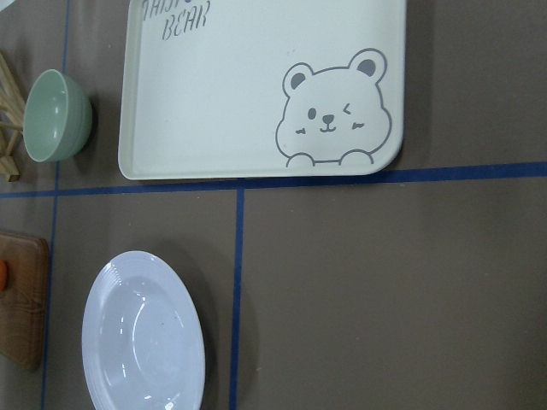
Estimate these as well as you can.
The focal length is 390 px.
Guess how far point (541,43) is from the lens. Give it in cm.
26.5 centimetres
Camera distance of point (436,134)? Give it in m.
0.300 metres
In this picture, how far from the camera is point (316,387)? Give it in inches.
13.7 inches
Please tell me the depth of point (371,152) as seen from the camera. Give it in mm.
326 millimetres
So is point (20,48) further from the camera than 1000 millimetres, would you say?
no
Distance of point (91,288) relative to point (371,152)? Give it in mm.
384 millimetres
